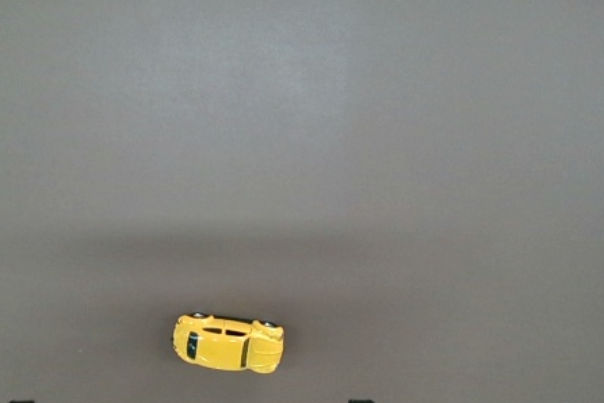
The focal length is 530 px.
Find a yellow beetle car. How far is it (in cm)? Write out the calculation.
Pixel: (228, 343)
Edge pixels: (172, 337), (283, 351)
Size in the image = √((283 − 172)² + (351 − 337)²) = 112 px
Actual size ≈ 10.8 cm
Distance = focal length × actual size / size in the image = 530 × 10.8 / 112 = 51.1 cm
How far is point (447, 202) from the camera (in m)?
0.501
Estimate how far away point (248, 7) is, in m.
0.482
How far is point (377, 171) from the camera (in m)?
0.499
